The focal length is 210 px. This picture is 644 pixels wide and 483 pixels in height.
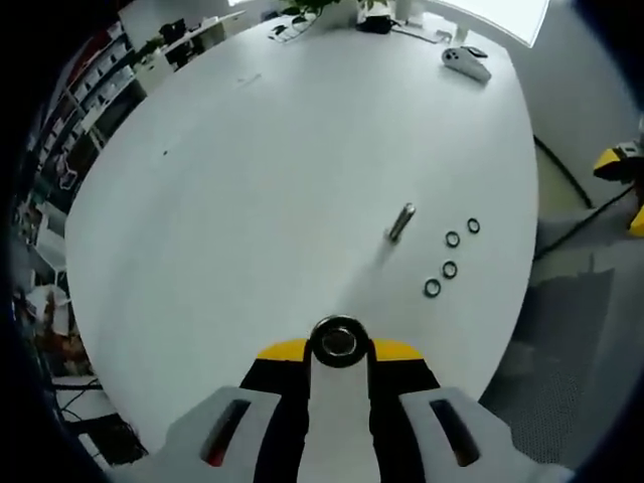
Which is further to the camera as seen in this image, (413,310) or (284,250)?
(284,250)

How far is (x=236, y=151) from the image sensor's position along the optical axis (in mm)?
252

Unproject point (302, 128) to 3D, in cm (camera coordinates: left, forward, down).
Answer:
(4.6, 25.8, -16.0)

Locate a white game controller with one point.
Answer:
(465, 62)

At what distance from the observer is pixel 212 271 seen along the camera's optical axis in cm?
20.3

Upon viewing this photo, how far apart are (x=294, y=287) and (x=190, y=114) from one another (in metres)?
0.420

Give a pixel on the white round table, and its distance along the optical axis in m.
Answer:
[253, 181], 0.234 m

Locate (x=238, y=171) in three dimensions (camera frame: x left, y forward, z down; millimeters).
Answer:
(123, 240, -94)

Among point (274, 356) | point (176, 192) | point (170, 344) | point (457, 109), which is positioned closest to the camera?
point (274, 356)

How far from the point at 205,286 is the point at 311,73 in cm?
40.2

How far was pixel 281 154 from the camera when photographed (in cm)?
24.5

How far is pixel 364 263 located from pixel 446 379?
0.150 m

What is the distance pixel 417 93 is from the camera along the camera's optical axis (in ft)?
0.935

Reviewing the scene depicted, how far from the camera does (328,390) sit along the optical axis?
166mm

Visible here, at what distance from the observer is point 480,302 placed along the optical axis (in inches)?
7.24

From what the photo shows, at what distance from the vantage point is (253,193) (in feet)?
0.750

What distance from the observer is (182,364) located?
0.562 ft

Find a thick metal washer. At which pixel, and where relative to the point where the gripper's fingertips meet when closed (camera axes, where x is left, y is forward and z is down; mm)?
(337, 341), offset (-4, -6, 7)

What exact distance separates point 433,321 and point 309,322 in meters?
0.118

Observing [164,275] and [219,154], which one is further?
[219,154]
